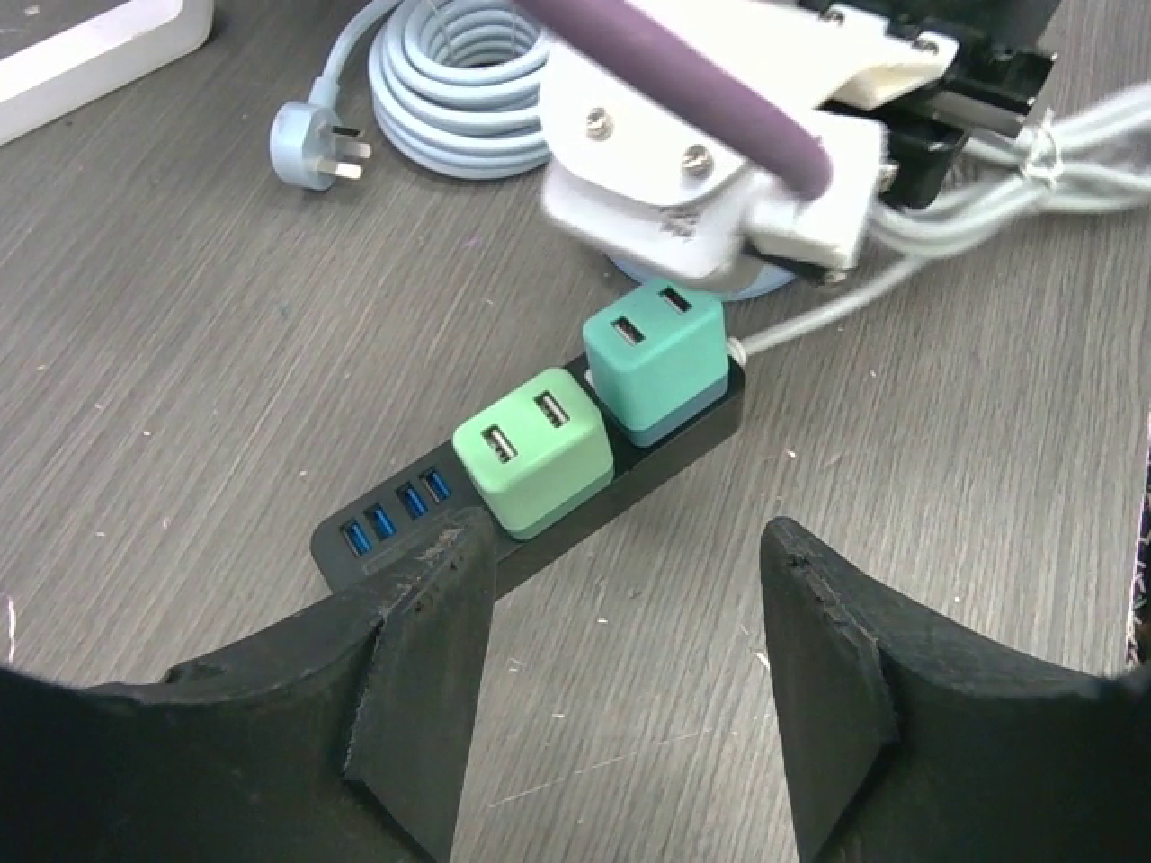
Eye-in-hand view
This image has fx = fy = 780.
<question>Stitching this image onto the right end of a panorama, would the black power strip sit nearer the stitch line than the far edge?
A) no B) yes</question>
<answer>B</answer>
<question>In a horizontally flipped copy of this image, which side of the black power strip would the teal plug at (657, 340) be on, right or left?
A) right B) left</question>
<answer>B</answer>
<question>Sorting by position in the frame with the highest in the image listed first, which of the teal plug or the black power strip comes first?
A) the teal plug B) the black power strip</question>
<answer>A</answer>
